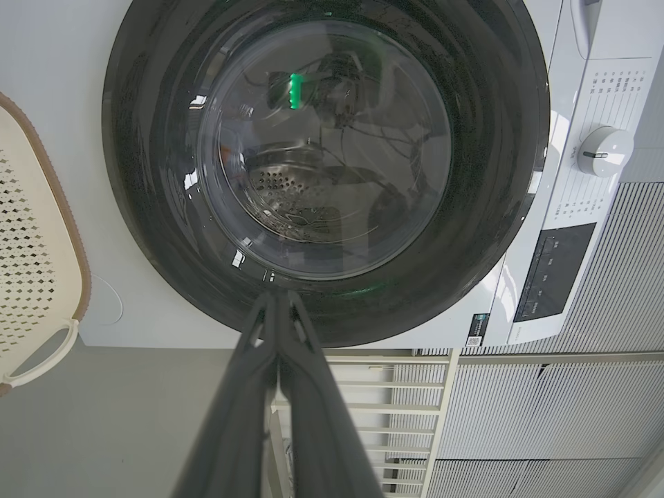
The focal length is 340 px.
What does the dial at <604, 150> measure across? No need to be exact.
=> To grasp the dial at <604, 150>, the gripper must open about 5 cm.
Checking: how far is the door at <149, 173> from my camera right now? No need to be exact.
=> The depth of the door at <149, 173> is 37 cm.
